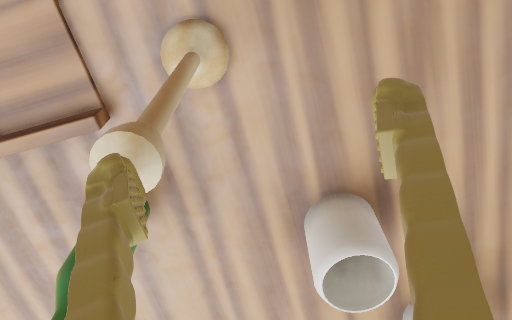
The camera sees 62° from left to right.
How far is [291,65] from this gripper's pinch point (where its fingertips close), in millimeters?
273

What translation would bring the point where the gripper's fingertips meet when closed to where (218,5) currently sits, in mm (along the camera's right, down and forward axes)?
(-35, -141, 231)

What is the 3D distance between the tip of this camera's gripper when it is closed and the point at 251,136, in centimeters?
29.0

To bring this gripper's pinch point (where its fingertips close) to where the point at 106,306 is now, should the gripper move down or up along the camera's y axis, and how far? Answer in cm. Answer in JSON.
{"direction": "down", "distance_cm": 3.9}

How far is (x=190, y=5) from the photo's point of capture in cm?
40.4

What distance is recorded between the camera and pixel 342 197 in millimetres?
484

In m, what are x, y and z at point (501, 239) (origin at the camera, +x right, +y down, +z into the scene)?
(0.303, 0.098, 0.522)

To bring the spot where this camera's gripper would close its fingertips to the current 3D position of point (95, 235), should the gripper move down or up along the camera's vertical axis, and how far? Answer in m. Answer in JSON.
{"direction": "down", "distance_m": 0.029}

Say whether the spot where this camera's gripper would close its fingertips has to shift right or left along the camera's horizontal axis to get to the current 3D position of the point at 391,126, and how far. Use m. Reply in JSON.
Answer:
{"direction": "right", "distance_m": 0.043}

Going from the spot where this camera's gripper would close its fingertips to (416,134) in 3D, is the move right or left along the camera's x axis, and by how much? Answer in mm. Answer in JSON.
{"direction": "right", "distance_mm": 49}

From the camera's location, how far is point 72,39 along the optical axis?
0.412m

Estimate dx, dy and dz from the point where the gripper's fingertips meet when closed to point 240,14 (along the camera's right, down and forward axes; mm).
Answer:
(-14, -134, 234)

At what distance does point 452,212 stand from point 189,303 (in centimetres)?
52.7

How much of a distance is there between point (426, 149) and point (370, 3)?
329 millimetres

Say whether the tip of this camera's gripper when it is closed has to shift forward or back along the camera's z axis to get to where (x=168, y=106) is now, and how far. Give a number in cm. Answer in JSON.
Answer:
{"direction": "forward", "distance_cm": 8.7}

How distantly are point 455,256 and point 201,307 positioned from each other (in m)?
0.536

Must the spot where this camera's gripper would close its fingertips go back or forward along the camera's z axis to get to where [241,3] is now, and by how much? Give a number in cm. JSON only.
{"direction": "forward", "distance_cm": 23.0}

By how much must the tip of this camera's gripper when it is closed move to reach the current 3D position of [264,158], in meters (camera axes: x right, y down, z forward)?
(0.011, 0.005, 0.301)

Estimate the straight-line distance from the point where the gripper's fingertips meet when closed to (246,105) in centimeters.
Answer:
27.9

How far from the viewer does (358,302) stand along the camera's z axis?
0.449 m
